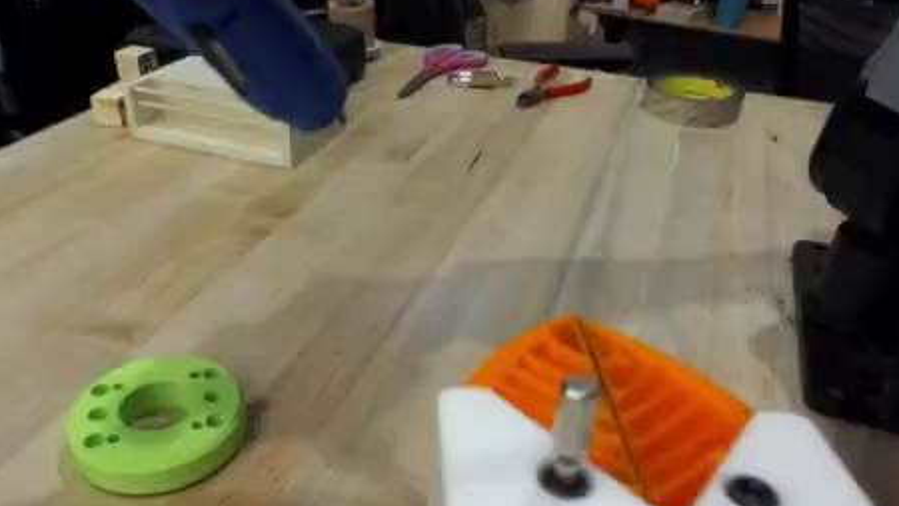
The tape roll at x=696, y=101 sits 77 centimeters from the camera.
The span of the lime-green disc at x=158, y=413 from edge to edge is 9 centimeters.
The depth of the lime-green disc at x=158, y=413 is 40 centimeters.
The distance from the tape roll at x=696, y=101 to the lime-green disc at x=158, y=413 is 64 centimeters.
